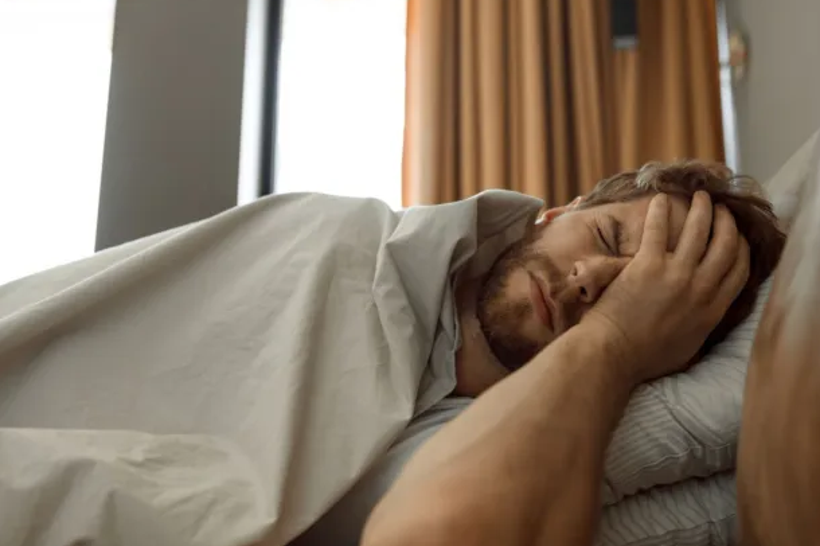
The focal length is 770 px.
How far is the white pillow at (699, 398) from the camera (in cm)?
71.0
